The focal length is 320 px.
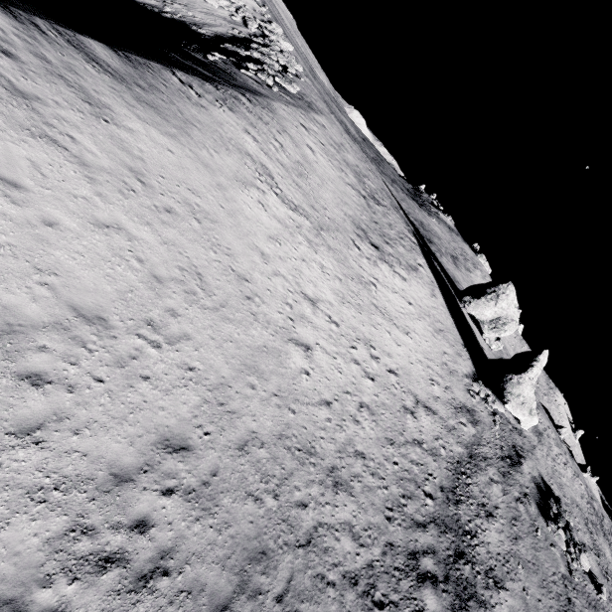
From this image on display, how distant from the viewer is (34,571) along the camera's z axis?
5.91 meters

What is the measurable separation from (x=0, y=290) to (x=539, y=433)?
4591 centimetres

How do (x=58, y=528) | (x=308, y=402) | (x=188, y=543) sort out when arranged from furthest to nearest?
(x=308, y=402), (x=188, y=543), (x=58, y=528)

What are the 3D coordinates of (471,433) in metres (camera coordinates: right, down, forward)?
(12.65, 9.73, 24.17)

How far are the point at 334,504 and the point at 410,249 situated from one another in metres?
29.7

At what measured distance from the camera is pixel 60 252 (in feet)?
27.7

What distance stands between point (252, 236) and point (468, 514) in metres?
20.3

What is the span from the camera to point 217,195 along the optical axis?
48.3 feet

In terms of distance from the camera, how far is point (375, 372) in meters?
19.6

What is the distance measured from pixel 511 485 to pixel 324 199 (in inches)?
1020

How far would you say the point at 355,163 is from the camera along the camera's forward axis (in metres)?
35.7

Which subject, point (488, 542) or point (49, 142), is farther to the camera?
point (488, 542)

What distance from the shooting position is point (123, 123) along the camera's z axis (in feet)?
39.0

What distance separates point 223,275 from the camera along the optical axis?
13.2 m

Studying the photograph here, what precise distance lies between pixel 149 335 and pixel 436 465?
18.2 meters

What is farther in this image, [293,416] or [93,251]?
[293,416]

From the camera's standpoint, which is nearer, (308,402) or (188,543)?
(188,543)

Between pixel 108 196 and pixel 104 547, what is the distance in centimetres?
954

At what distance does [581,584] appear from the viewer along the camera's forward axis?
22.3 meters

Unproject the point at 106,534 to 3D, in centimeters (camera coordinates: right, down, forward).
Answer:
(-427, 490, 695)

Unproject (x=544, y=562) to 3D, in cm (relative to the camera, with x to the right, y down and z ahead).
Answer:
(1594, 1709, 2112)

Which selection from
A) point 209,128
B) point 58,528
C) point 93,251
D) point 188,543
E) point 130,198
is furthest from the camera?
point 209,128

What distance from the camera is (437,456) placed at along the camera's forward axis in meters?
19.9
